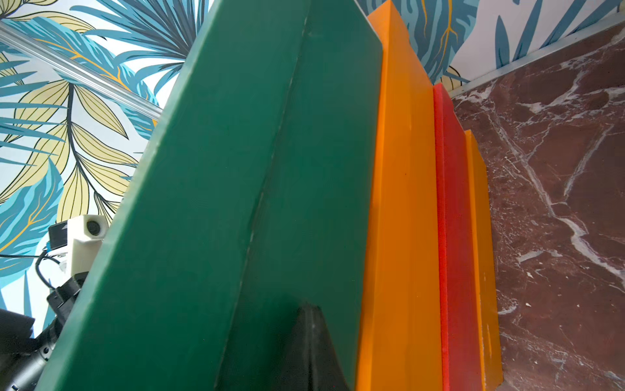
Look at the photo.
Operator: Camera-to-spot at pixel 190,238 range?
Robot: 2.8 inches
Operator: What's the length of the vector from the spot at pixel 342,255 to the spot at pixel 559,348?
Robot: 15.5 inches
Operator: Checking: how far is the spot at pixel 364,376 from my camera right now?
Robot: 4.5 inches
